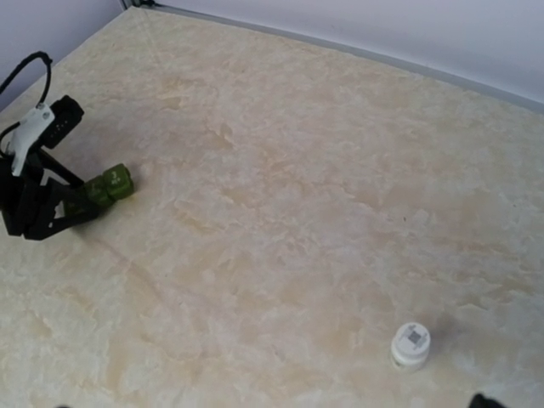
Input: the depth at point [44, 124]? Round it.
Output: 40 cm
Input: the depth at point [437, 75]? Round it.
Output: 54 cm
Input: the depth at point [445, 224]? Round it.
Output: 40 cm
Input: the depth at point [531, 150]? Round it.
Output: 43 cm
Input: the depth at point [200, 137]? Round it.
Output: 54 cm
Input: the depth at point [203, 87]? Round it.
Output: 61 cm
